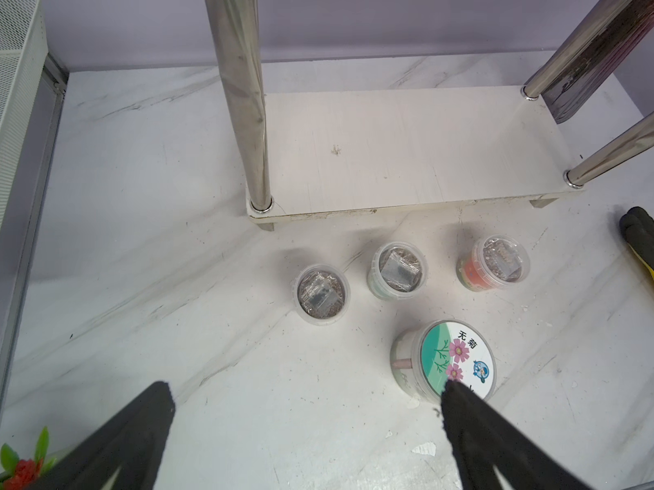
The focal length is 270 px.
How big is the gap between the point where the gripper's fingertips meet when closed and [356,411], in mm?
290

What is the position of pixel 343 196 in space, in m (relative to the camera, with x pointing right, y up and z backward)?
(0.021, 0.061, -0.372)

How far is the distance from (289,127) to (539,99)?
43.1 centimetres

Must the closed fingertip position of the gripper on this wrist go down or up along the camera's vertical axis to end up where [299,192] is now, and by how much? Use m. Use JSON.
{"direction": "up", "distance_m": 0.115}

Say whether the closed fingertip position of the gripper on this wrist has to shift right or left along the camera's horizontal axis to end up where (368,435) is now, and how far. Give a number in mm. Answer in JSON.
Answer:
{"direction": "right", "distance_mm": 55}

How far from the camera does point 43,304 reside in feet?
1.100

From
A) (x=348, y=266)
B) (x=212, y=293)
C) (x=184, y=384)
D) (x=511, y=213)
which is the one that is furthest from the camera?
(x=511, y=213)

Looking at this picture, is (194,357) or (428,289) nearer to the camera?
(194,357)

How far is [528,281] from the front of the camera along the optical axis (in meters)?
0.439

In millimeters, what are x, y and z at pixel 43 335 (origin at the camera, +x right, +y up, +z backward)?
(-355, -106, -324)

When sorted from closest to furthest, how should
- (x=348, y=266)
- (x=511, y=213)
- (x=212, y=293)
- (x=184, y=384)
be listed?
(x=184, y=384) → (x=212, y=293) → (x=348, y=266) → (x=511, y=213)

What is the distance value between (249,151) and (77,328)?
0.317m

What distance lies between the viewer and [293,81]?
519 mm

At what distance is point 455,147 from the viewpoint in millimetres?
428

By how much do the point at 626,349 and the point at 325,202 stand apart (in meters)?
0.473

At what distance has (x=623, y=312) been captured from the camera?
44.2 cm

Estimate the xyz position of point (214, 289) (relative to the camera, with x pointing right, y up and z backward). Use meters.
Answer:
(-0.155, -0.057, -0.371)

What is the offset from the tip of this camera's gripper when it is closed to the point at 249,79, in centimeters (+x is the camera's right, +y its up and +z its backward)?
(-4.6, 15.4, -8.5)

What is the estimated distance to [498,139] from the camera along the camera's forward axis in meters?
0.444

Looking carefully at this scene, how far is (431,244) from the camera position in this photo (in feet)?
1.441

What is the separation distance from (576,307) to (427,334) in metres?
0.295

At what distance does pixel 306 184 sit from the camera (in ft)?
1.217

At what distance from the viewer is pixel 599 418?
0.383 m

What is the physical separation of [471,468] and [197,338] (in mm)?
339

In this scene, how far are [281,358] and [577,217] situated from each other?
0.534 meters

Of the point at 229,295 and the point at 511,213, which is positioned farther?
the point at 511,213

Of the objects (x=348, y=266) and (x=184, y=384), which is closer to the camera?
(x=184, y=384)
